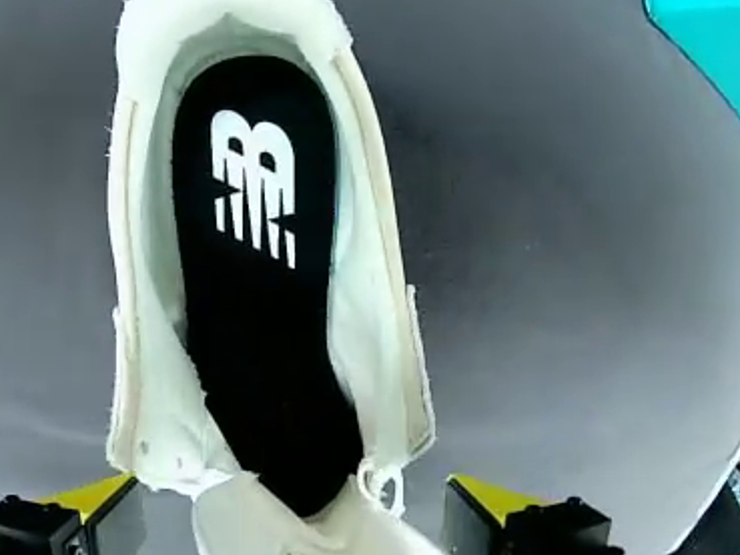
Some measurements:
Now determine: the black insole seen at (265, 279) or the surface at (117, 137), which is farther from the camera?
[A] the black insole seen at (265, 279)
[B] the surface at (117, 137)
[A] the black insole seen at (265, 279)

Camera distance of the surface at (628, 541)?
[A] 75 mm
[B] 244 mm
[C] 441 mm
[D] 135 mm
[C] 441 mm

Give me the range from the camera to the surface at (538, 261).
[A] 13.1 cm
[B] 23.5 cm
[B] 23.5 cm

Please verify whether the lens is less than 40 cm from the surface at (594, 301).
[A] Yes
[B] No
[A] Yes

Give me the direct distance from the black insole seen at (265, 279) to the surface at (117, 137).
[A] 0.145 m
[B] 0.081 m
[B] 0.081 m

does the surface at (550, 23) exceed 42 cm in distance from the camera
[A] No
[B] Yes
[A] No

